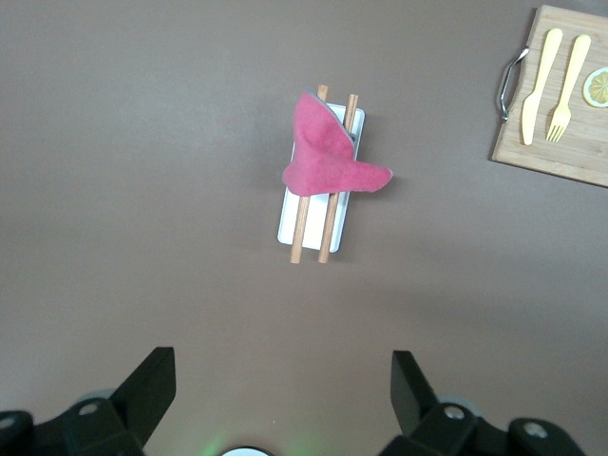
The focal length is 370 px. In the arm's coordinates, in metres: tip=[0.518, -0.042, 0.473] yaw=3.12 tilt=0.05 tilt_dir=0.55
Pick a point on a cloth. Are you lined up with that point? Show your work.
Cloth: pixel (329, 157)
Going straight down, the gripper lands at: (312, 239)
Error right in the image ≈ 0.026 m
Error up in the image ≈ 0.123 m
Image right, in the arm's axes = (cos(yaw), sin(yaw)) = (cos(3.12), sin(3.12)) = (-1.000, 0.022)
Image up, in the arm's axes = (-sin(yaw), cos(yaw)) = (-0.022, -1.000)
Move = error right * image right + error up * image up = 0.026 * (-1.000, 0.022) + 0.123 * (-0.022, -1.000) = (-0.029, -0.122) m
Target = tip + move = (0.518, -0.042) + (-0.029, -0.122) = (0.489, -0.164) m
Length of the move = sqrt((-0.029)^2 + (-0.122)^2) = 0.125 m
Lined up (within 0.02 m)? 0.125 >= 0.02, so no
